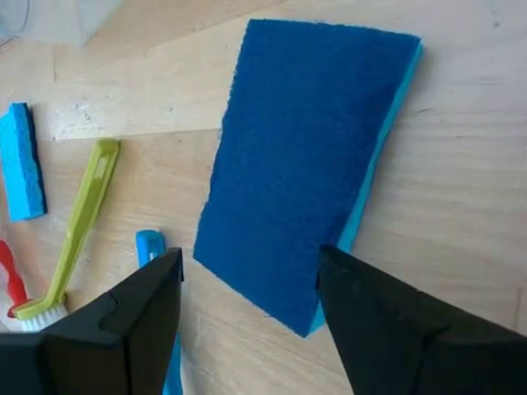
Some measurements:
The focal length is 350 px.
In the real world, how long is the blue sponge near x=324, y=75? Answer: 4.1 inches
